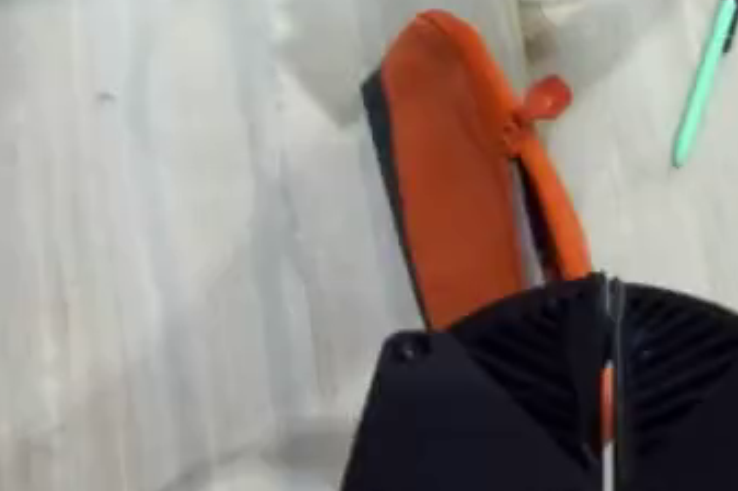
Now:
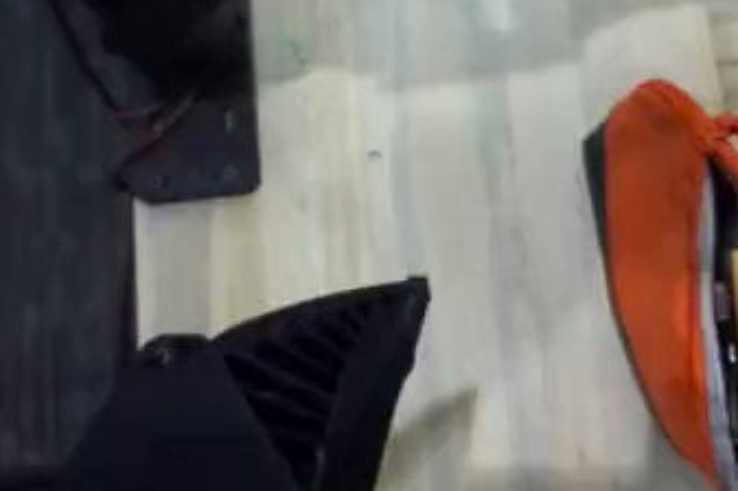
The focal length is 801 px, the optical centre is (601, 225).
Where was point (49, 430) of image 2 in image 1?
out of view
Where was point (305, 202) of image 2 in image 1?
[14, 154]
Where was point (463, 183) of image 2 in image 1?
[218, 133]
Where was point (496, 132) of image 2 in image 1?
[259, 75]
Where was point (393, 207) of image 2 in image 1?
[129, 160]
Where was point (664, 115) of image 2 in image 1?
[442, 58]
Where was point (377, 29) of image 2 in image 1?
out of view
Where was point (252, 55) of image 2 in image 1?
out of view
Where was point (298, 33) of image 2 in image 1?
out of view
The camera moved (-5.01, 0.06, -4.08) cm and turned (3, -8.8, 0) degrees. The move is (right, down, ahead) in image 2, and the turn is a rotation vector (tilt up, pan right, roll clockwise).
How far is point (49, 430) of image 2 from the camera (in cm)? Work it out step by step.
Match in image 1: out of view, so can't triangulate
Depth ~ 117.1 cm
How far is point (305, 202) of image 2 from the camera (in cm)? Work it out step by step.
Match in image 1: (14, 154)
Lens distortion: small
With the camera's turn undone = (14, 154) rotated by (-3, 8.8, 0) degrees = (187, 201)
Shift in x = 187 - 305 = -118 px
Pixels from centre = 187 - 601 = -414 px
Depth = (focal length * move right - pixels from centre * move ahead) / shift = (801 * (-5.01) - (-414) * (-4.08)) / (-118) = (-4013.01 - 1689.12) / (-118) = -5702.13 / (-118) = 48.3 cm
